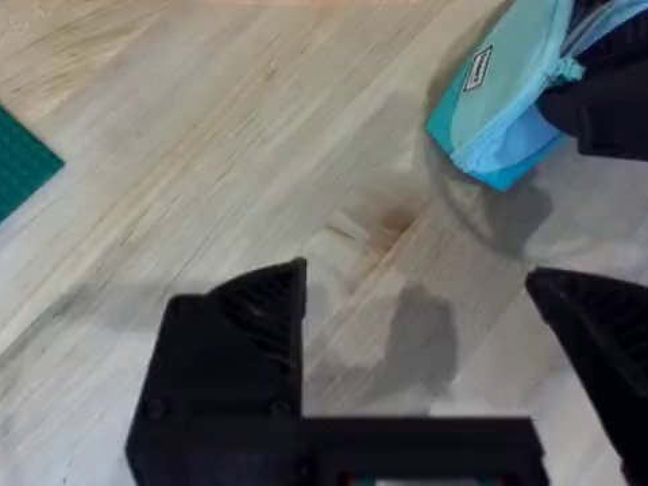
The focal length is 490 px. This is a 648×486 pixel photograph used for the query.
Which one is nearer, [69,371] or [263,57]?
[69,371]

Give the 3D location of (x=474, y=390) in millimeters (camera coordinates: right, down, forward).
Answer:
(102, 100, 337)

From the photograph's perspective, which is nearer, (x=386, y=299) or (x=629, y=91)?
(x=629, y=91)

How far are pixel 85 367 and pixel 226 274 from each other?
10.0cm

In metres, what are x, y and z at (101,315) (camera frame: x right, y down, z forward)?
(-0.136, 0.044, 0.297)

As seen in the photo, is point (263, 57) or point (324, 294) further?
point (263, 57)

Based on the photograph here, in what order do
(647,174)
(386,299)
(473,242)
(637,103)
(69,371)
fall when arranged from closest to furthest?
(637,103), (69,371), (386,299), (473,242), (647,174)

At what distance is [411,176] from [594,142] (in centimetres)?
12.3

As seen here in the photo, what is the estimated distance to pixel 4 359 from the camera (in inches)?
11.08

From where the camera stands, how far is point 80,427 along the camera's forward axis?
0.926ft

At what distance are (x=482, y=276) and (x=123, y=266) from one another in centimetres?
24.5

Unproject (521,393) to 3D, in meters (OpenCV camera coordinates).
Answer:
(0.136, 0.104, 0.344)

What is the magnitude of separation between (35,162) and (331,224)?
194 millimetres

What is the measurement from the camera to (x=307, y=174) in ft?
1.126

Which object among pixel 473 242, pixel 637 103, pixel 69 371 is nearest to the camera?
pixel 637 103

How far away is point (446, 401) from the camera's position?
33.1 centimetres

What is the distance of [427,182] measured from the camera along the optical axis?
361 millimetres

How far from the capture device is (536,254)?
0.368 m

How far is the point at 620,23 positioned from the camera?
0.277m

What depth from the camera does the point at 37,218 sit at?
30.1 cm

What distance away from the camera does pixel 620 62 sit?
0.268 meters

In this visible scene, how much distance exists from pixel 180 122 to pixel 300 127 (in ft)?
0.271

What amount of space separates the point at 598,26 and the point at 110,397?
1.155 feet
